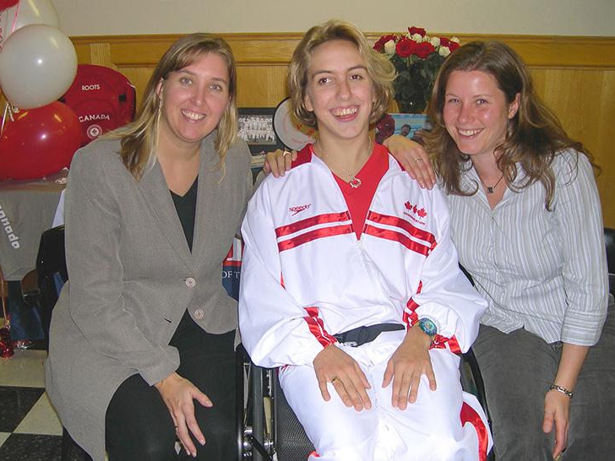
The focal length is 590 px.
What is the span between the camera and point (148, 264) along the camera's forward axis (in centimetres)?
170

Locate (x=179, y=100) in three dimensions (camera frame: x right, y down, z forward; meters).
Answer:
(-0.37, -0.38, 1.71)

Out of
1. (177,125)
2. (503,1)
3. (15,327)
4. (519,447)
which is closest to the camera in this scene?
(519,447)

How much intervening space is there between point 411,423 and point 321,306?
391 mm

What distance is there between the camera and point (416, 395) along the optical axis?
1442 mm

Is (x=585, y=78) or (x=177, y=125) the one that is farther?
(x=585, y=78)

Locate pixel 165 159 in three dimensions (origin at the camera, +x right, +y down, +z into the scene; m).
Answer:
(-0.43, -0.22, 1.78)

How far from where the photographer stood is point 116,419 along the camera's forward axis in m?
1.55

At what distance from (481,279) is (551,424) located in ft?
1.52

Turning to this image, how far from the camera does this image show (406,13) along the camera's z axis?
357 centimetres

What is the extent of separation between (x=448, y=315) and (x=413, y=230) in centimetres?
26

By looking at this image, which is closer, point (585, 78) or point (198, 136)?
point (198, 136)

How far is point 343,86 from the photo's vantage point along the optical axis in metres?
1.72

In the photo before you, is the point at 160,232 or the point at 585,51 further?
the point at 585,51

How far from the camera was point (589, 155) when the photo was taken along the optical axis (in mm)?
1703

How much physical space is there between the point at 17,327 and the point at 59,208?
2.84 ft

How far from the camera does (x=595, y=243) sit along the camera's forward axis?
1.60 metres

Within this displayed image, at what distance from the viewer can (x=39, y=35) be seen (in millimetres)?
2697

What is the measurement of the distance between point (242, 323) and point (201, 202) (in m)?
0.40

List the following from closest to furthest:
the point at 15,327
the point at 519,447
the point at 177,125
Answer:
1. the point at 519,447
2. the point at 177,125
3. the point at 15,327

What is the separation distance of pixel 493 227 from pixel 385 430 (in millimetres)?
688

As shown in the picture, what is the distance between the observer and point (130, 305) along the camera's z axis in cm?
171

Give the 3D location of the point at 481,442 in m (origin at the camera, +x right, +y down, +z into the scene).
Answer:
(0.42, 0.51, 1.43)
